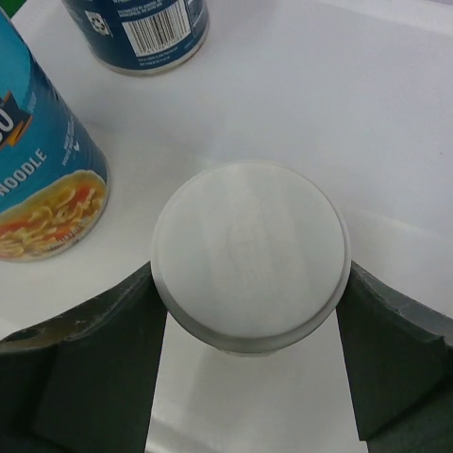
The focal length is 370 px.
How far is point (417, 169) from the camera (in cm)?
20.5
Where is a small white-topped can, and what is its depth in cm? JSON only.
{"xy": [251, 261], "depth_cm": 11.5}
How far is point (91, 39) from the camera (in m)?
0.22
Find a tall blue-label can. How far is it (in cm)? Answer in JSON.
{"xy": [138, 37], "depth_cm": 21.0}
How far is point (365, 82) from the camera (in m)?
0.23
